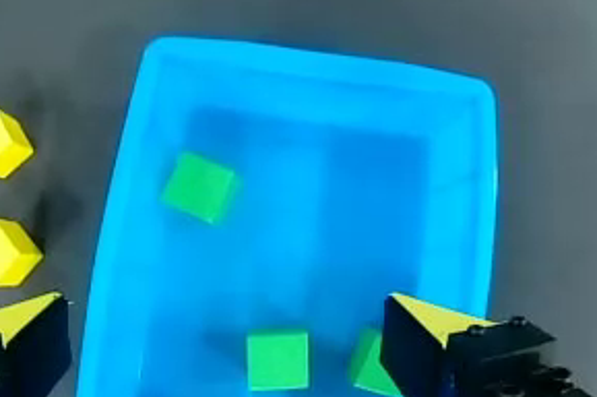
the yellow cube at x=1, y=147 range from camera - 24 cm
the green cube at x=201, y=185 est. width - 3 cm
